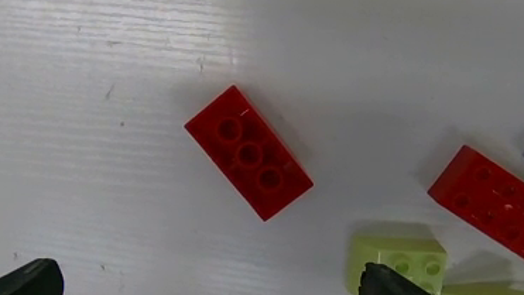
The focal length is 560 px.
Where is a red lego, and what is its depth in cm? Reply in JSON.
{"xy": [230, 130], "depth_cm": 27.1}
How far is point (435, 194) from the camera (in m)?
0.287
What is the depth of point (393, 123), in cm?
28.4
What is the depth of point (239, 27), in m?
0.275
